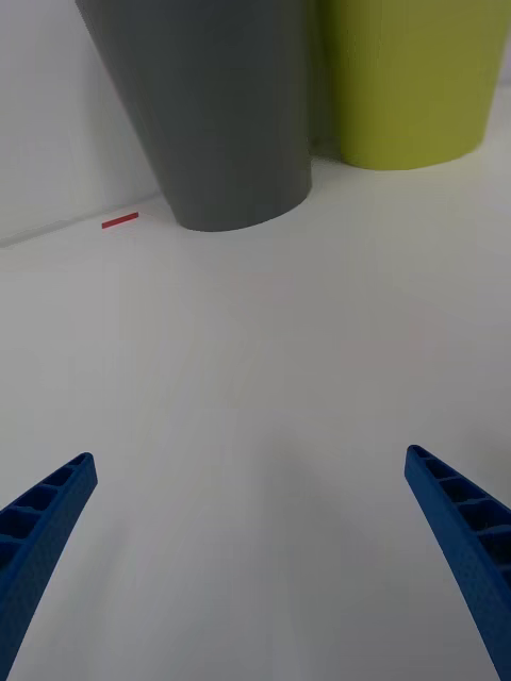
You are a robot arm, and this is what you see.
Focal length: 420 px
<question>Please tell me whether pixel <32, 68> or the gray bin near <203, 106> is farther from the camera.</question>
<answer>pixel <32, 68></answer>
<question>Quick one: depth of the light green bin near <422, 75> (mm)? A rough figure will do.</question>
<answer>374</answer>
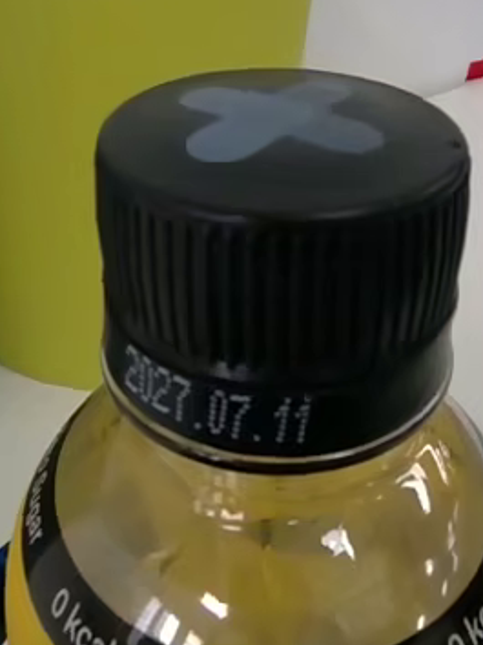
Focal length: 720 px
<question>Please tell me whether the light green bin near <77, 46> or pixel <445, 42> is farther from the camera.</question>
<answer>pixel <445, 42></answer>
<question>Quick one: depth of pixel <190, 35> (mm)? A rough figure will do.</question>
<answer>234</answer>
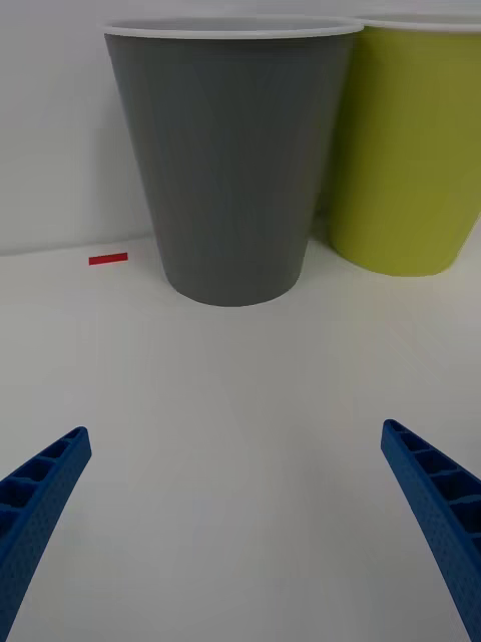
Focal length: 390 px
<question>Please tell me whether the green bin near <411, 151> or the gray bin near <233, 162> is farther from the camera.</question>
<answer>green bin</answer>
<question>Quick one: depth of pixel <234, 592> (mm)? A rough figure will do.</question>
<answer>211</answer>
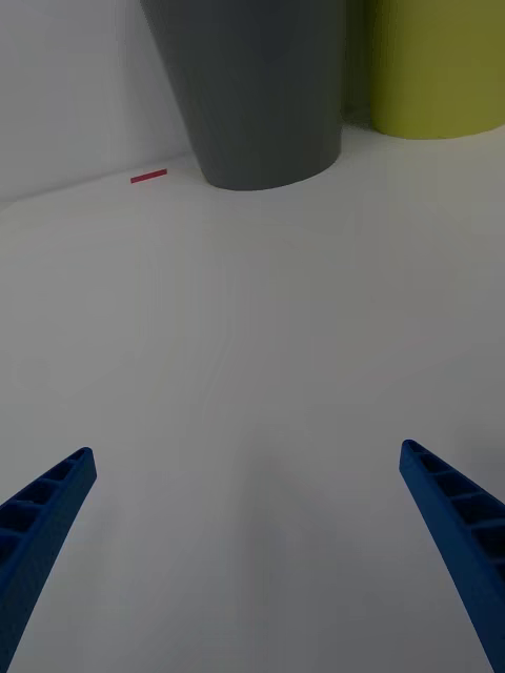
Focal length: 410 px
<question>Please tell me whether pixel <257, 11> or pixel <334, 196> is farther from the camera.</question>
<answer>pixel <334, 196></answer>
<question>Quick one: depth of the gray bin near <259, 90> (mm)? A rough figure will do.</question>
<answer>348</answer>
